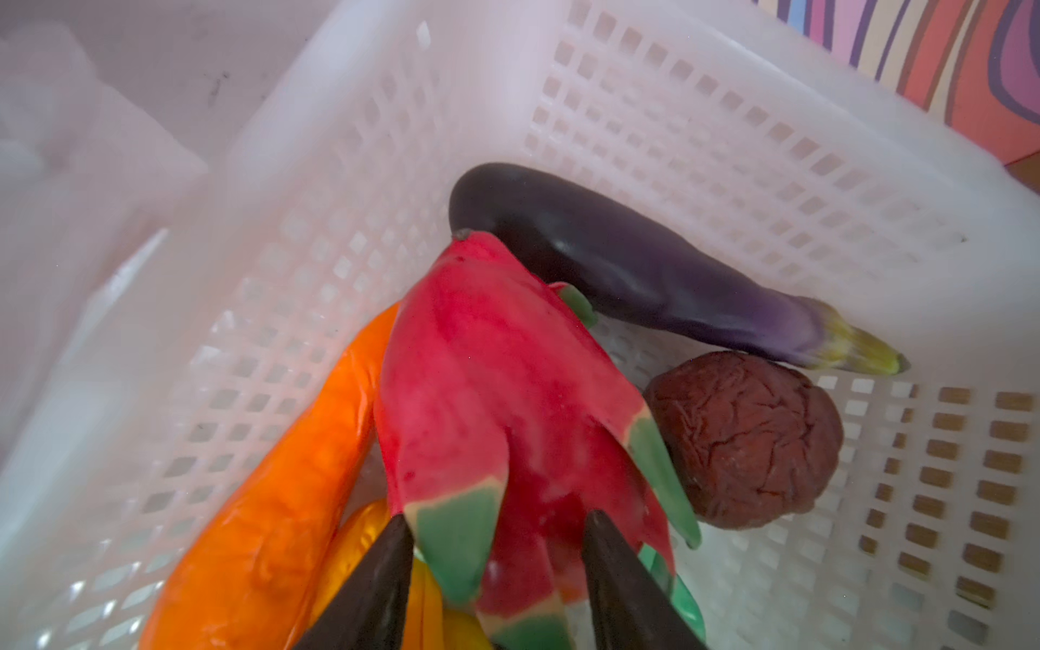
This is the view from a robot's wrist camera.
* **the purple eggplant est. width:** 35 mm
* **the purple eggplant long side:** 181 mm
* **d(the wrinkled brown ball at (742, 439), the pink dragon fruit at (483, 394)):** 107 mm
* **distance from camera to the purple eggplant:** 145 mm
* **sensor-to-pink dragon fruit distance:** 90 mm
